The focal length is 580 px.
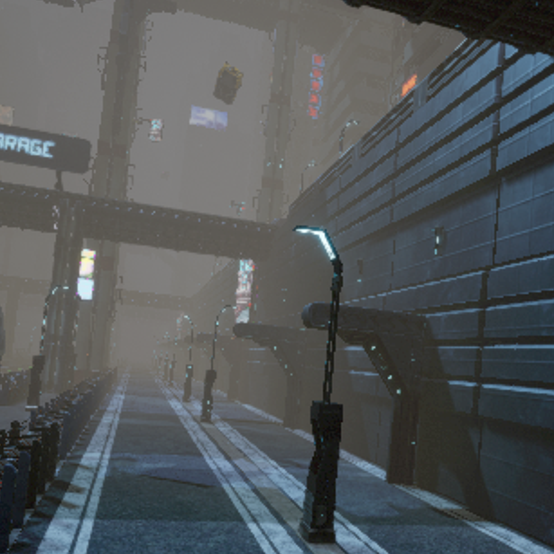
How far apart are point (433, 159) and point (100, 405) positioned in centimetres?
2153

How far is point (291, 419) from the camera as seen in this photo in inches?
1096

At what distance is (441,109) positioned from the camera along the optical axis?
58.7ft

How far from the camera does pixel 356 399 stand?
853 inches

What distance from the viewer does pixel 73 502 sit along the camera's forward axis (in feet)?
37.0

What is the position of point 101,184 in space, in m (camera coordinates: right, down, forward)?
(-13.64, -6.93, 46.69)

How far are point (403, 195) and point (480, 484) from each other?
1011 centimetres

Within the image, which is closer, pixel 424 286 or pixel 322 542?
pixel 322 542

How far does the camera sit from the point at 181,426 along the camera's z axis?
2474 centimetres

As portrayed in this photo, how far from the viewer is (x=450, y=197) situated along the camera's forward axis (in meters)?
16.6

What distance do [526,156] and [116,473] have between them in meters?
12.5

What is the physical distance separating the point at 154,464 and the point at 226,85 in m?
34.2

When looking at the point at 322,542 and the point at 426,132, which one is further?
the point at 426,132

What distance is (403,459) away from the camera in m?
16.2

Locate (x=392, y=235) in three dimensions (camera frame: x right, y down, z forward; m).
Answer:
(4.13, -1.37, 20.59)

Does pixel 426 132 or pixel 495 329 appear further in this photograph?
pixel 426 132

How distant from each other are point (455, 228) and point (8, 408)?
20776 mm

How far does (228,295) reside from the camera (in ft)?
185

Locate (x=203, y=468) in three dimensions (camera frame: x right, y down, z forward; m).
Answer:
(-2.07, 5.46, 15.90)

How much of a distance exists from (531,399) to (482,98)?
8.20 metres

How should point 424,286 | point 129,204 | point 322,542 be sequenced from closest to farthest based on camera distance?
point 322,542 < point 424,286 < point 129,204

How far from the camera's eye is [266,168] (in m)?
61.4

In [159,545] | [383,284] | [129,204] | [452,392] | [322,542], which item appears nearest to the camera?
[159,545]
